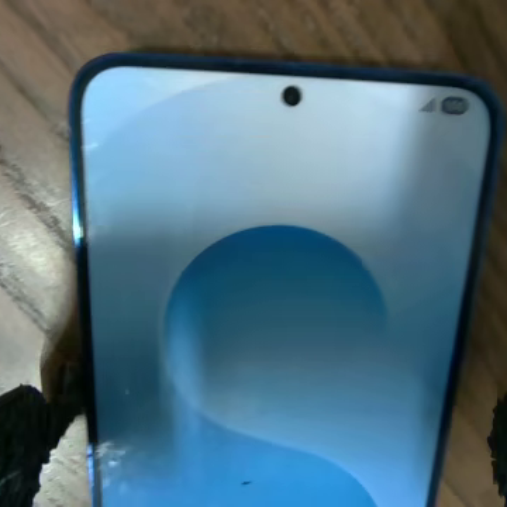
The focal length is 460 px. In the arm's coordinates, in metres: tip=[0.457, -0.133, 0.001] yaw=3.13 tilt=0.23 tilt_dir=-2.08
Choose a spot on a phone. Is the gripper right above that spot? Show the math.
Phone: pixel (282, 182)
Going straight down, the gripper lands at: (270, 413)
Gap right in the image ≈ 0.002 m
Gap up in the image ≈ 0.048 m
Image right, in the arm's axes = (cos(yaw), sin(yaw)) = (cos(3.13), sin(3.13)) = (-1.000, 0.012)
Image up, in the arm's axes = (-sin(yaw), cos(yaw)) = (-0.012, -1.000)
Move = gap right × image right + gap up × image up = 0.002 × (-1.000, 0.012) + 0.048 × (-0.012, -1.000) = (-0.003, -0.048) m
Target = tip + move = (0.457, -0.133) + (-0.003, -0.048) = (0.454, -0.181) m
Length of the move = √((-0.003)² + (-0.048)²) = 0.048 m
Lined up (within 0.02 m)? 0.048 ≥ 0.02, so no
